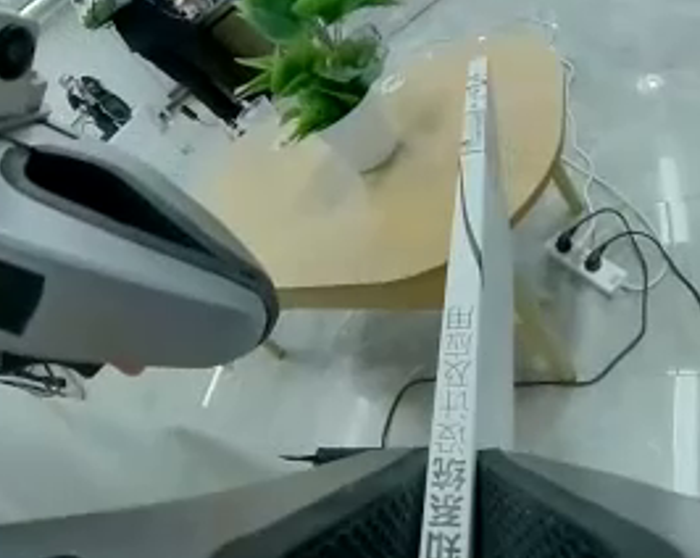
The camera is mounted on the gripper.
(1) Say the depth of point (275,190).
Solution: It's roughly 0.75 m from the lens.
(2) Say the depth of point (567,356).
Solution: It's roughly 0.63 m from the lens.
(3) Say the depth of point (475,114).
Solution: It's roughly 0.14 m from the lens.
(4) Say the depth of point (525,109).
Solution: It's roughly 0.45 m from the lens.
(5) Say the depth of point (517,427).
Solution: It's roughly 0.69 m from the lens.
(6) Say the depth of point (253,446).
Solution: It's roughly 1.14 m from the lens.
